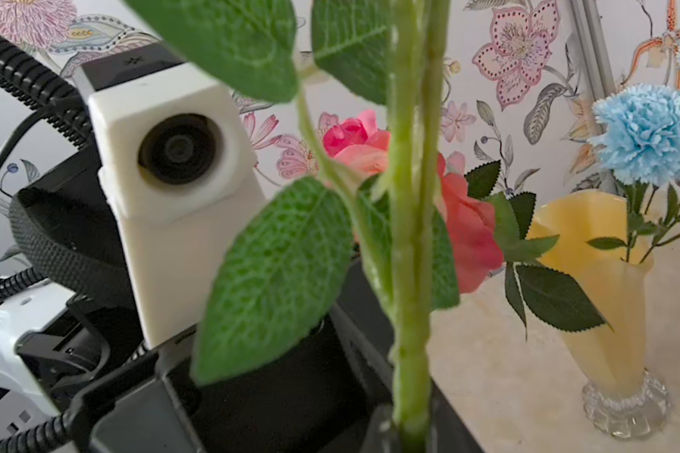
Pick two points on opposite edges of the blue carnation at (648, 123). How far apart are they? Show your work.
True size ≈ 6.4 cm
Edges: (644, 181), (651, 85)
Apparent size = sqrt((651 - 644)^2 + (181 - 85)^2) = 96 px
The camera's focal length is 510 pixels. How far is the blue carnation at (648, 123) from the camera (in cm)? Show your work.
Depth = focal length * true size / apparent size = 510 * 6.4 / 96 = 34.0 cm
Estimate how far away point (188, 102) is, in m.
0.125
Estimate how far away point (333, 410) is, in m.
0.165
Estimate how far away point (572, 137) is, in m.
0.888
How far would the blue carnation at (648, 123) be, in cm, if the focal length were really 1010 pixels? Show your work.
Depth = focal length * true size / apparent size = 1010 * 6.4 / 96 = 67.3 cm
